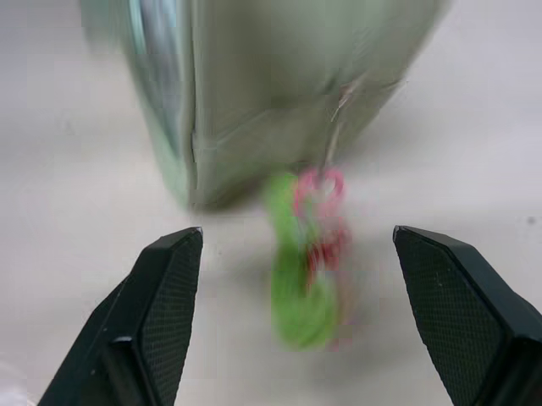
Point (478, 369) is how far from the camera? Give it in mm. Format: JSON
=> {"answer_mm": 64}
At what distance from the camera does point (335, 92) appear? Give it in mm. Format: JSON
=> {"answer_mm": 102}
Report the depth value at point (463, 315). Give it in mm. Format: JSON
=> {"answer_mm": 68}
